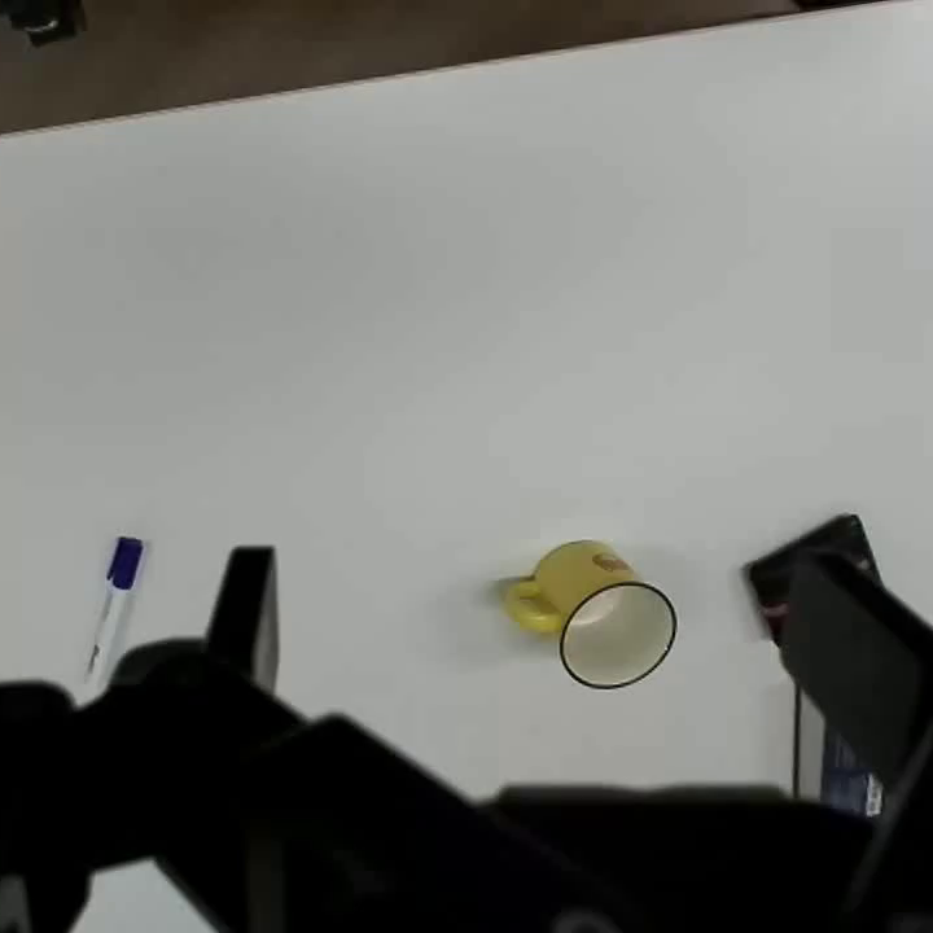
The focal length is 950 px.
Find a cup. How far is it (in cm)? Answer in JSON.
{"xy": [581, 600], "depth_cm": 72.8}
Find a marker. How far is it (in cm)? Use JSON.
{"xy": [126, 555], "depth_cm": 71.8}
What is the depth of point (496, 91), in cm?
63.7
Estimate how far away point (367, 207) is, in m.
0.654
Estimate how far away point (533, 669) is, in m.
0.841
